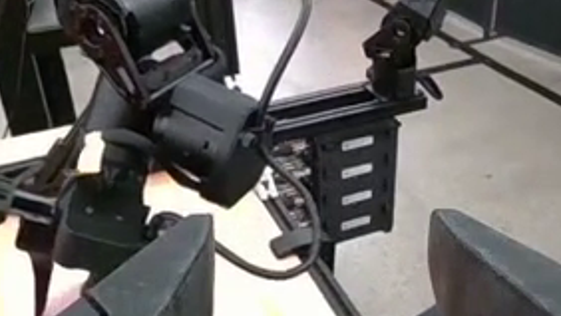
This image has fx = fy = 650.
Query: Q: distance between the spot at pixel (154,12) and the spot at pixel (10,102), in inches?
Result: 35.9 inches
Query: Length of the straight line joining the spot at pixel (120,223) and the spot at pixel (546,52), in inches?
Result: 120.4 inches
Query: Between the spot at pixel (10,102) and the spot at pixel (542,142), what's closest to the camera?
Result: The spot at pixel (10,102)
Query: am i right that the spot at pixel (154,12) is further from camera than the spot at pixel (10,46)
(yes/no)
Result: No
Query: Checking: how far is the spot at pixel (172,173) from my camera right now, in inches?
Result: 17.0 inches
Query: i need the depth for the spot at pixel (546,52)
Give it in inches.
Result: 121.9 inches
